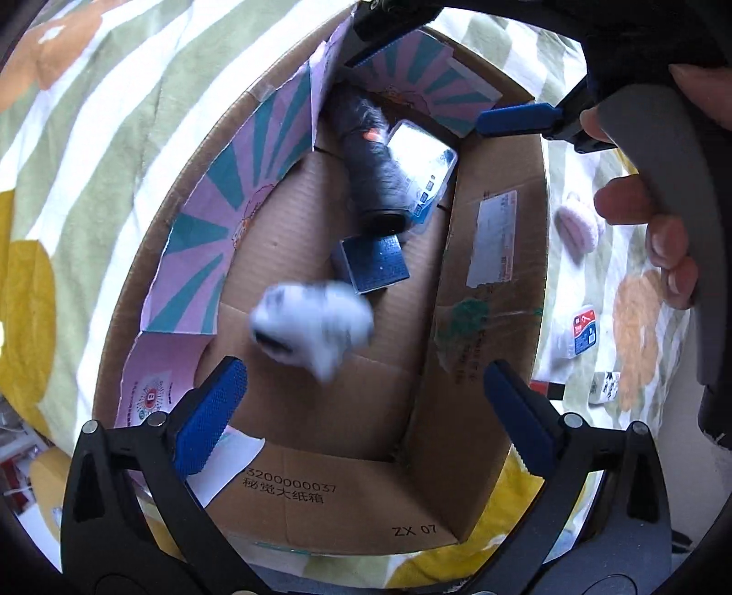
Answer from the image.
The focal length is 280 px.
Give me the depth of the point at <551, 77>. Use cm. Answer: 28 centimeters.
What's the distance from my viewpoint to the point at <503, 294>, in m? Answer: 0.15 meters.
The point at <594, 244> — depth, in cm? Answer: 27 centimeters.
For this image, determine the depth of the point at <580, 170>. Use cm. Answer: 31 centimeters.
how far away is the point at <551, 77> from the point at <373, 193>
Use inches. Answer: 16 inches.
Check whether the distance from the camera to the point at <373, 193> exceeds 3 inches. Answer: Yes.
